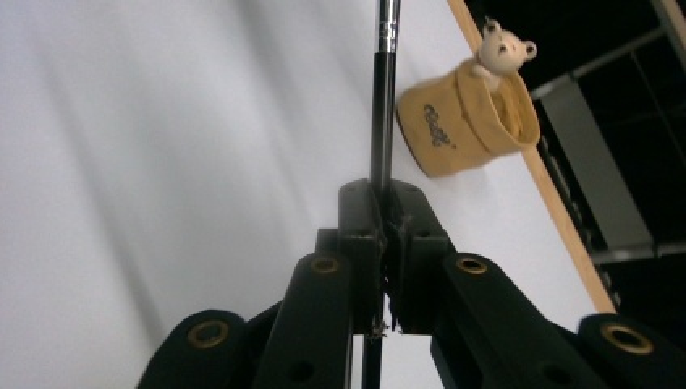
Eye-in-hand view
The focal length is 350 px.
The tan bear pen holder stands four inches high.
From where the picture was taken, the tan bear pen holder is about nine inches away.
